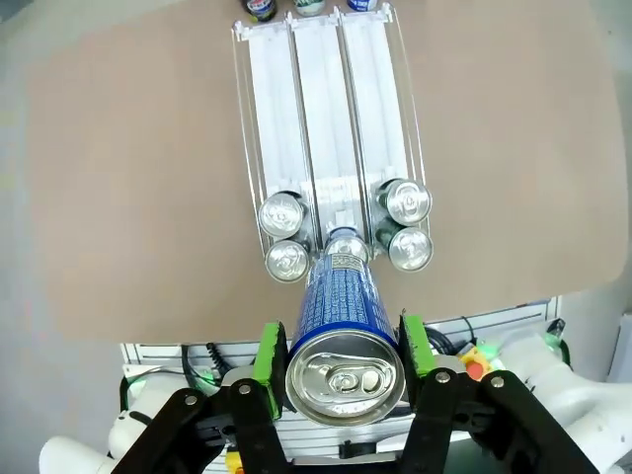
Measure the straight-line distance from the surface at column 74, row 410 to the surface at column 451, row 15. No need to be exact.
roughly 242 cm
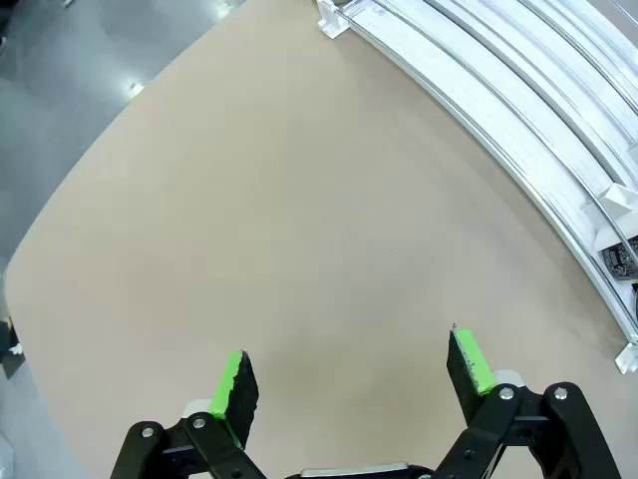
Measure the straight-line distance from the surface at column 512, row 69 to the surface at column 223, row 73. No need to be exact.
roughly 24 cm
